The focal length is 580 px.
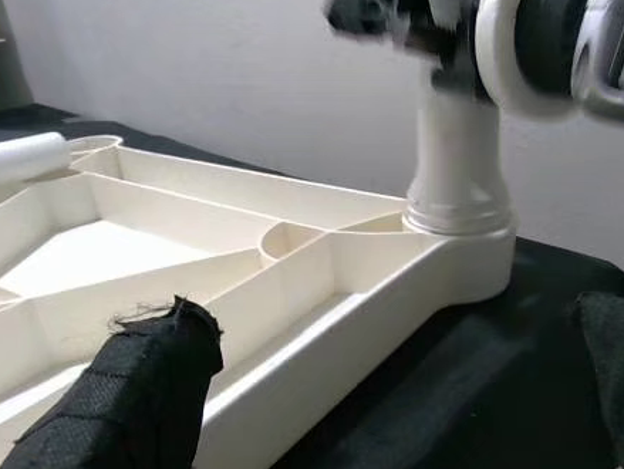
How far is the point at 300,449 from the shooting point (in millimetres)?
211

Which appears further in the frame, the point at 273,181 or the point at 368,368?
the point at 273,181

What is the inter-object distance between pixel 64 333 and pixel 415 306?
156 millimetres

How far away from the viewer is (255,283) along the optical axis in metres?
0.26

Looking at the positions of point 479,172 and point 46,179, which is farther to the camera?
point 46,179

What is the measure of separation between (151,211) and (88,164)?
0.08 meters

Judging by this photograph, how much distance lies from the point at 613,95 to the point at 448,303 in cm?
17.2

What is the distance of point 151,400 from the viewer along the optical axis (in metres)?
0.07

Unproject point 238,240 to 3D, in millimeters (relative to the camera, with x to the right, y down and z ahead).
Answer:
(-44, 4, 348)

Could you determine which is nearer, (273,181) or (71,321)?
(71,321)

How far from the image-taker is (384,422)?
221 millimetres

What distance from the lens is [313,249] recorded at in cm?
28.7

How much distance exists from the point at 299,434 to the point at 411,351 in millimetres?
72

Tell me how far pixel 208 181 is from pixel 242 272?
12.1 cm

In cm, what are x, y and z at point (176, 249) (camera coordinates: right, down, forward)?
(-8.6, 1.0, 37.9)

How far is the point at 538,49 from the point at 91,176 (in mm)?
335

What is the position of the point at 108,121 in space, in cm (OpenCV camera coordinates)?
(-27.4, -15.2, 81.5)

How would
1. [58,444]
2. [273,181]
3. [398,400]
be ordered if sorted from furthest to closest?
[273,181], [398,400], [58,444]

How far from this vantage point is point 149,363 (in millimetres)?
76

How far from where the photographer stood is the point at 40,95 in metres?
0.90

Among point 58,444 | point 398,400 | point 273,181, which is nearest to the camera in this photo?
point 58,444

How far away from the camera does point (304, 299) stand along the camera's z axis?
0.29 metres

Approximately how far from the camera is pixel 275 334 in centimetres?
27.3
